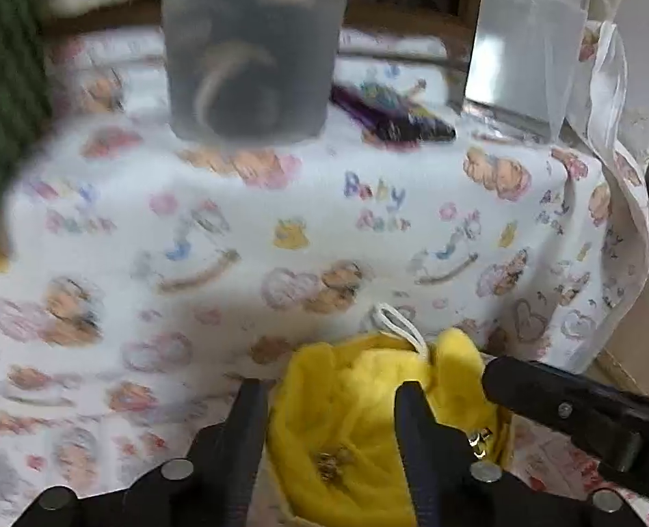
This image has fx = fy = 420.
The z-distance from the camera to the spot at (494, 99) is 24.6 centimeters.
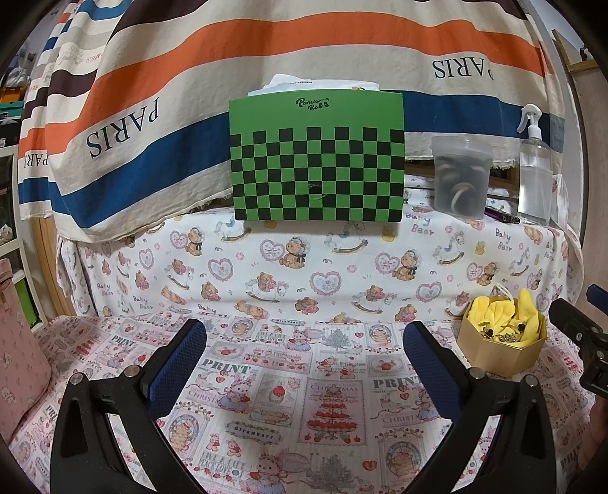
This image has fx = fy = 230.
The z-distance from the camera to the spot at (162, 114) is 21.6 centimeters.
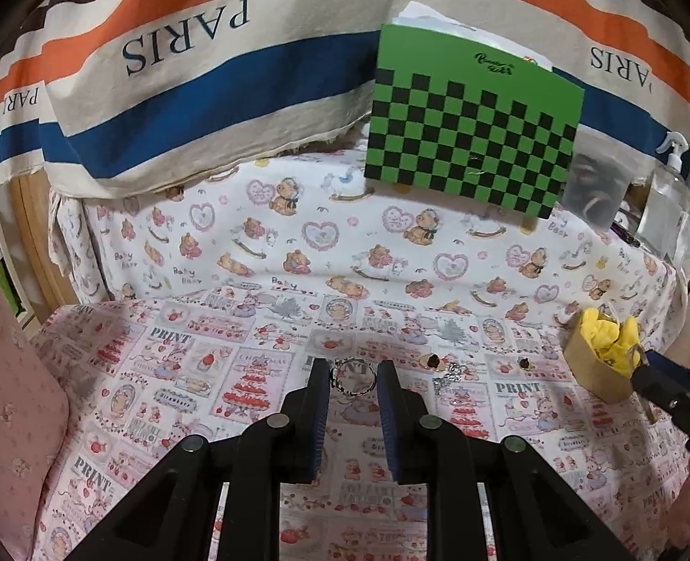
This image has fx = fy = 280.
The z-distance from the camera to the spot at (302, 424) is 7.4 centimeters.
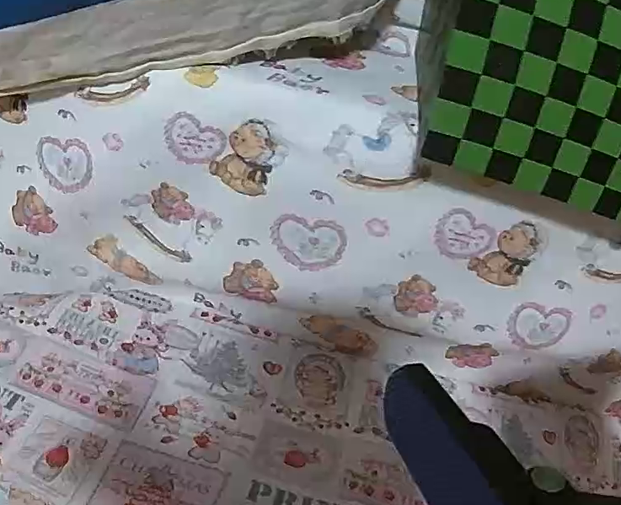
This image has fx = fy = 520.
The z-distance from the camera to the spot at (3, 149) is 24.7 centimeters.
